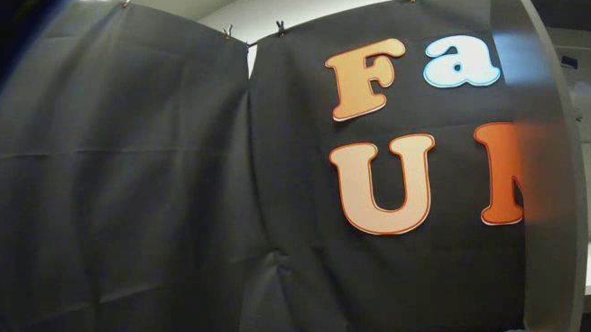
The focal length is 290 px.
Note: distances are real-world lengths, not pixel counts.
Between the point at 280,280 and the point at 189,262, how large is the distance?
329mm

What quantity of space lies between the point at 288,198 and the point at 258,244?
0.200m

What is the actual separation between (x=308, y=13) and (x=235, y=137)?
686 millimetres

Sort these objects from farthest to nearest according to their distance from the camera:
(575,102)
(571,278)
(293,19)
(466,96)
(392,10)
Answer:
(293,19)
(392,10)
(466,96)
(575,102)
(571,278)

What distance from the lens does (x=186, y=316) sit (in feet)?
2.292

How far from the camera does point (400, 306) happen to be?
2.474 ft

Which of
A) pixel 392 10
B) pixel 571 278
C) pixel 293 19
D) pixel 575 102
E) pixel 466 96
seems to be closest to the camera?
pixel 571 278

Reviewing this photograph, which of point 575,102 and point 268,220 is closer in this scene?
point 575,102

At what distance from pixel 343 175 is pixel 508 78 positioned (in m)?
0.567

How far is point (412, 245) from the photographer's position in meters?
0.746

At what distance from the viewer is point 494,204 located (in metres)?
0.630

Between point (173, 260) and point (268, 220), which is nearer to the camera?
point (173, 260)

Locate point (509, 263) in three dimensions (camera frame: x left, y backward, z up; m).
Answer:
(-0.569, -0.593, -0.293)

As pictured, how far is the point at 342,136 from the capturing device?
0.924 meters

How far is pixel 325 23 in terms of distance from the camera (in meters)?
1.060

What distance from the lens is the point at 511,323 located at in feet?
1.802

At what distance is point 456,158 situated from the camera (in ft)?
2.354

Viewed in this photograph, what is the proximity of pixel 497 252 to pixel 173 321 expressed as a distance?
0.945 m

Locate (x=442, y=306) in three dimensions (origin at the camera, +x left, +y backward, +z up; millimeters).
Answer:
(-406, -676, -462)

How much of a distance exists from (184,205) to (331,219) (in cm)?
47.0

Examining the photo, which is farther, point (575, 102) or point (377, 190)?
point (377, 190)

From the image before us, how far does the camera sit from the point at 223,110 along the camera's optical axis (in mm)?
1010

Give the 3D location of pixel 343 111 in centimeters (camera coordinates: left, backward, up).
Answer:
(-14.4, -93.6, 20.2)
